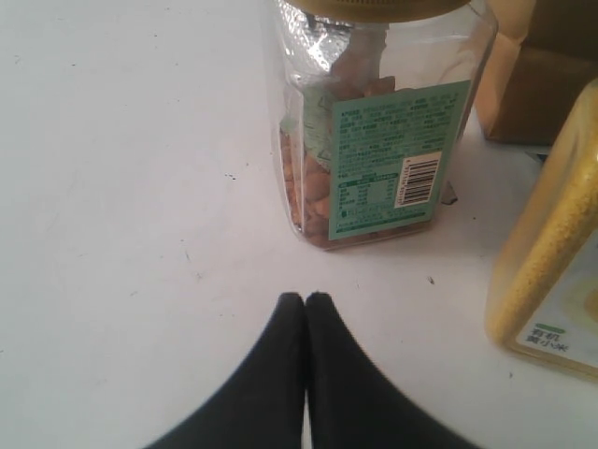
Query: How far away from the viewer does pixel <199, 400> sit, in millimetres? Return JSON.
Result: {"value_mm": 214}
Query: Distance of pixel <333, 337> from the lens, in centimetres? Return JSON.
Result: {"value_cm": 9.2}
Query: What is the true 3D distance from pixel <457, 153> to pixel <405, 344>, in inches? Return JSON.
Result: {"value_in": 6.1}
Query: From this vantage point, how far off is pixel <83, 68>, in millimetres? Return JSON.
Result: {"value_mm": 415}
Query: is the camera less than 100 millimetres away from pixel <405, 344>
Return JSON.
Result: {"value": false}
